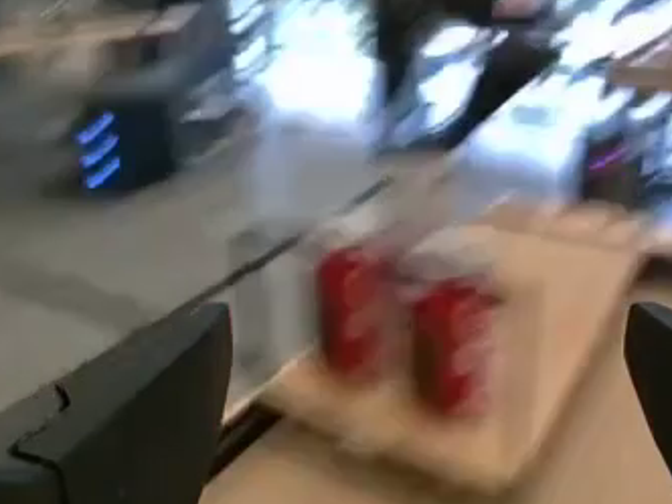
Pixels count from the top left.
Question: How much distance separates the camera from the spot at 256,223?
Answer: Its depth is about 319.4 centimetres.

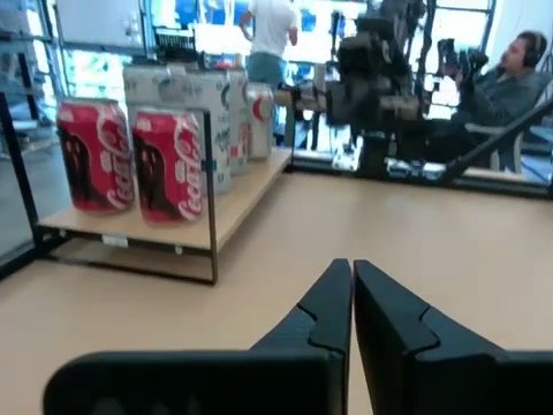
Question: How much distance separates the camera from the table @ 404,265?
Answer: Its depth is about 45.1 centimetres.

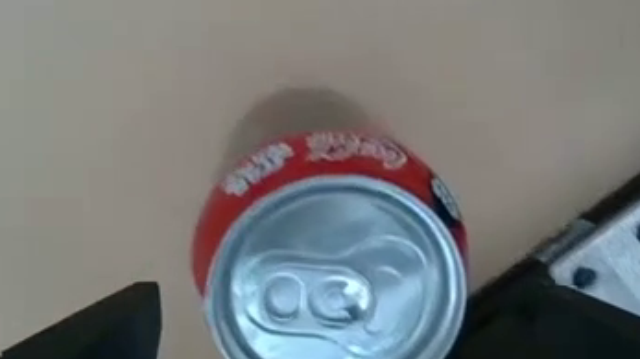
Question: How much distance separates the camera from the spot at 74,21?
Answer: Its depth is about 20.6 centimetres.

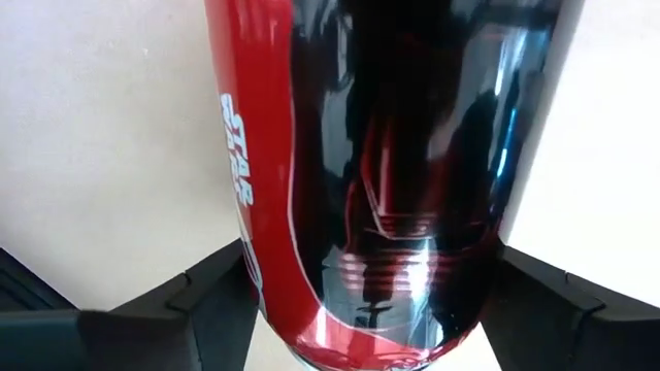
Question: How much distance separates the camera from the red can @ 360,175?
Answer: Its depth is about 6.1 centimetres.

